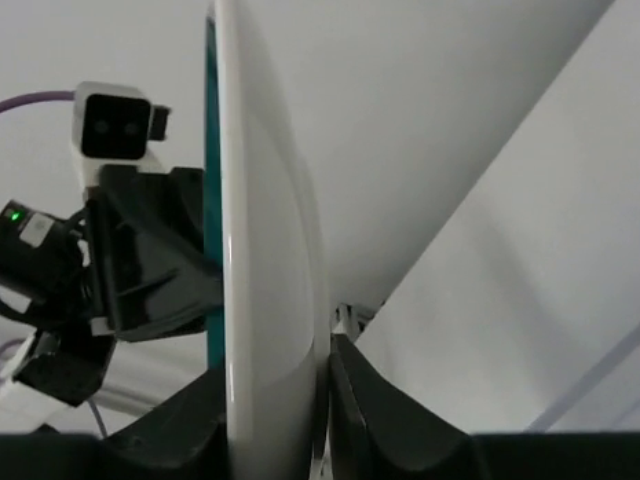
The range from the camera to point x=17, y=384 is 0.411 m.
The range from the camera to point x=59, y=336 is 0.383 m.
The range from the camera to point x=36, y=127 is 0.728 m.
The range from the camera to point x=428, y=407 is 0.572 m.
